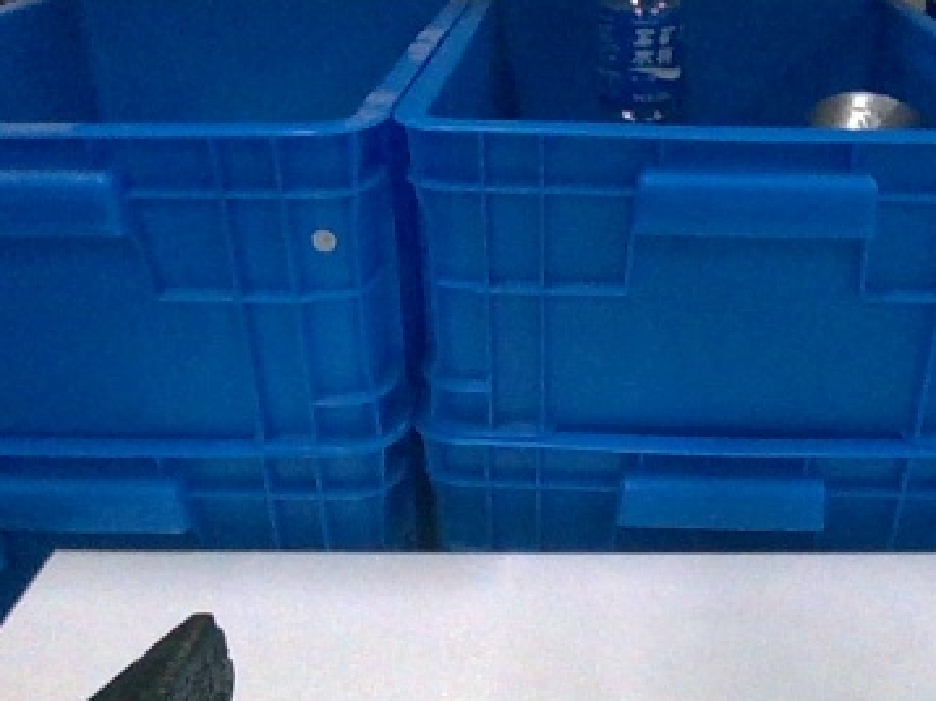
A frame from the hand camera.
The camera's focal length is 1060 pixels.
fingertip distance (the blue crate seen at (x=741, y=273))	400 millimeters
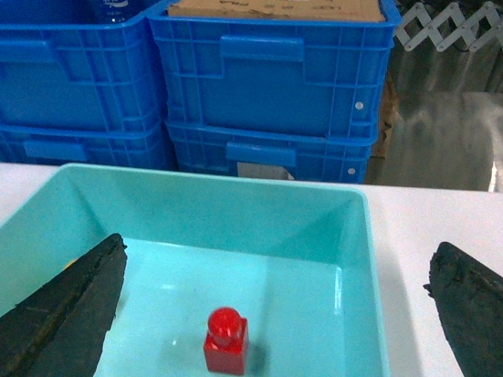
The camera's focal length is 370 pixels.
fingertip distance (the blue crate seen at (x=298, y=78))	404 millimeters
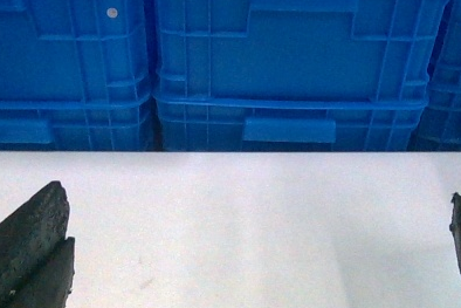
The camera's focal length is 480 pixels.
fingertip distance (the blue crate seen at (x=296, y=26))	402 millimeters
